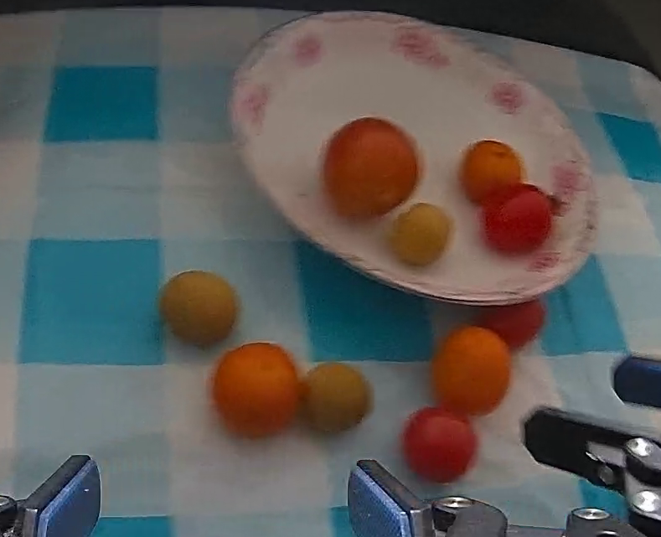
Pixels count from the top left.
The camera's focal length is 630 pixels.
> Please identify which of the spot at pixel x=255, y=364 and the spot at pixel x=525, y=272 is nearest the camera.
The spot at pixel x=255, y=364.
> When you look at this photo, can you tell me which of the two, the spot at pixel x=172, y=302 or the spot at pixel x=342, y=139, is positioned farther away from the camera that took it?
The spot at pixel x=342, y=139.
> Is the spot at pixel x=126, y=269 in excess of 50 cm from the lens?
No.
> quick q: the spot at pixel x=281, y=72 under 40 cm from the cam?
Yes.
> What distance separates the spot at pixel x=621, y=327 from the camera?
Approximately 29.9 cm.
